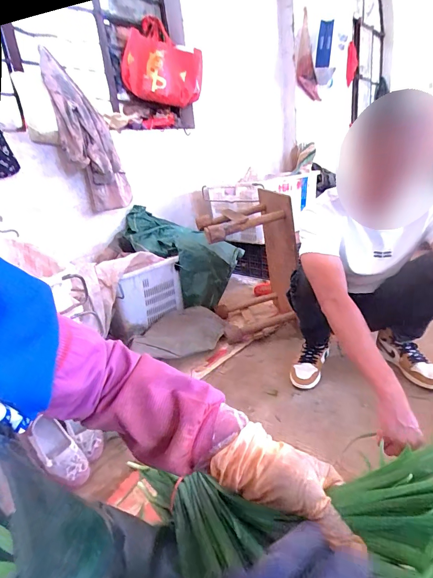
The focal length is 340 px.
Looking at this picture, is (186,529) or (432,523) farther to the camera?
(186,529)

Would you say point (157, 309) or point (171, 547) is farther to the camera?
point (157, 309)

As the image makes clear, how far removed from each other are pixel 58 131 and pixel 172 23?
0.84m

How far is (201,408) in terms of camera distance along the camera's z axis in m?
0.33

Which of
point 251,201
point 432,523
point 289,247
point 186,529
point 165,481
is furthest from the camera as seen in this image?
point 251,201

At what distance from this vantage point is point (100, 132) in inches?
55.60

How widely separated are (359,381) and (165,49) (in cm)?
167.3

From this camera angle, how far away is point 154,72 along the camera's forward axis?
1606mm

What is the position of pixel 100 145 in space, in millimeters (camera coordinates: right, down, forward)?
(-483, -599, 1415)

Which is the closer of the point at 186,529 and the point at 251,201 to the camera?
the point at 186,529

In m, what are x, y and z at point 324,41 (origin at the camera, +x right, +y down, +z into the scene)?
(0.588, -1.352, 1.856)

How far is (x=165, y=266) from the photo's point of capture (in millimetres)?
1452

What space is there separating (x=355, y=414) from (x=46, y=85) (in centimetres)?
158.7

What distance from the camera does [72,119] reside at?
1.33 metres

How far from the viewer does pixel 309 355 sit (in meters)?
1.20

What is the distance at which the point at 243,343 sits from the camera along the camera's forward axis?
1.42 metres

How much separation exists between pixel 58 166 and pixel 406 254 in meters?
1.34

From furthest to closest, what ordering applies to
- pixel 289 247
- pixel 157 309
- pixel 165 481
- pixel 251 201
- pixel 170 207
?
pixel 170 207
pixel 251 201
pixel 157 309
pixel 289 247
pixel 165 481

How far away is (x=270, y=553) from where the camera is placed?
204 mm

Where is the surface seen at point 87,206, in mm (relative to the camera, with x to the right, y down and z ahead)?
(-582, -369, 1531)

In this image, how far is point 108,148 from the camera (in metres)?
1.44

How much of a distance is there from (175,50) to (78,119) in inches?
25.53

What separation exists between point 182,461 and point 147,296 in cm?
116.0
